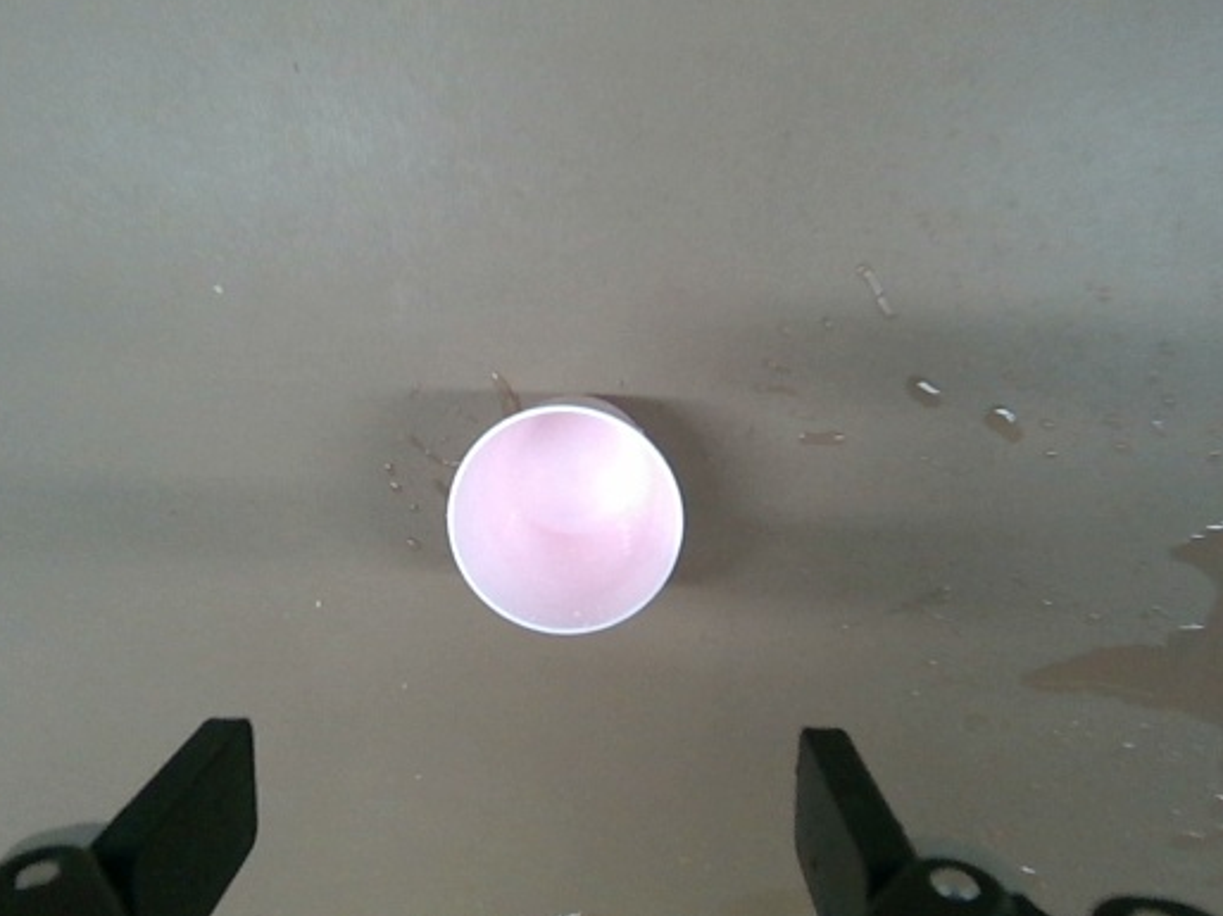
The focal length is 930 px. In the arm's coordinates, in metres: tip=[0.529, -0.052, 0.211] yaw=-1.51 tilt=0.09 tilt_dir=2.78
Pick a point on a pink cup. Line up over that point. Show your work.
Pink cup: pixel (565, 512)
Going straight down, the gripper lands at: (580, 490)
Offset right in the image: about -0.007 m
Offset up in the image: about -0.010 m
Image right, in the arm's axes = (cos(yaw), sin(yaw)) = (cos(-1.51), sin(-1.51)) = (0.061, -0.998)
Image up, in the arm's axes = (-sin(yaw), cos(yaw)) = (0.998, 0.061)
Move = offset right * image right + offset up * image up = -0.007 * (0.061, -0.998) + (-0.010) * (0.998, 0.061) = (-0.010, 0.006) m
New position = tip + move = (0.529, -0.052) + (-0.010, 0.006) = (0.519, -0.046) m
Length of the move = sqrt((-0.010)^2 + 0.006^2) = 0.012 m
Lined up to begin with (within 0.02 m)? 0.012 < 0.02, so yes
